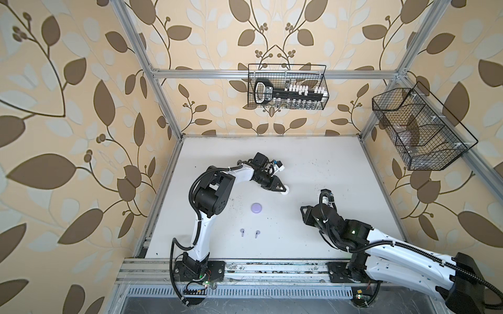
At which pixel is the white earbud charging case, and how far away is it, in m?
(286, 192), 0.929 m
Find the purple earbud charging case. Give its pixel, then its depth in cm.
(255, 207), 91.7 cm
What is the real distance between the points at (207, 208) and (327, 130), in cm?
94.4
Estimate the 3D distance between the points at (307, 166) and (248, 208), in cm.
42.0
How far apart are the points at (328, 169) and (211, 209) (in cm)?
72.6
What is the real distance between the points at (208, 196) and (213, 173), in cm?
6.9
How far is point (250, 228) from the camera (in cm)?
86.6
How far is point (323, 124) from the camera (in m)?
1.194
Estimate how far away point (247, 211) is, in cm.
91.5
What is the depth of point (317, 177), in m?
1.048
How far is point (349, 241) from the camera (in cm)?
55.7
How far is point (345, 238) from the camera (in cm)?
56.3
